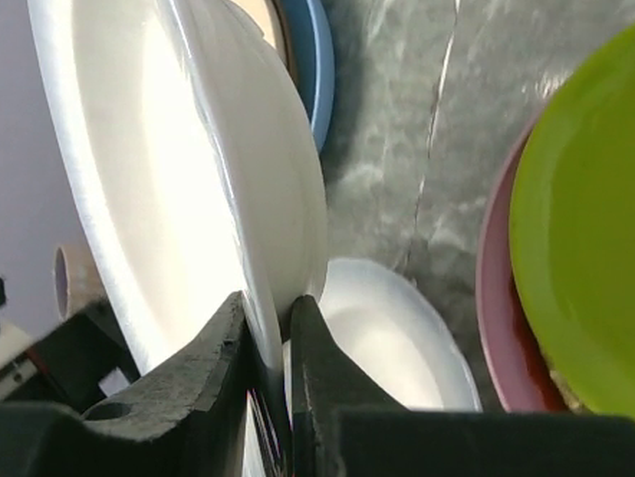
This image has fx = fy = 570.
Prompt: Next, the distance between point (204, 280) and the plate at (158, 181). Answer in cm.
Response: 4.9 centimeters or so.

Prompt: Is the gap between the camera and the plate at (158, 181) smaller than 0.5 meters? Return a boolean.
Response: true

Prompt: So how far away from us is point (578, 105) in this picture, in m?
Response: Somewhere near 0.203 meters.

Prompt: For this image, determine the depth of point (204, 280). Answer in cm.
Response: The depth is 23.8 centimeters.

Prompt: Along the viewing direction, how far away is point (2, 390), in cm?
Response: Looks like 34.3 centimeters.

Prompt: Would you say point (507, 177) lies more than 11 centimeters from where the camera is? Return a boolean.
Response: true

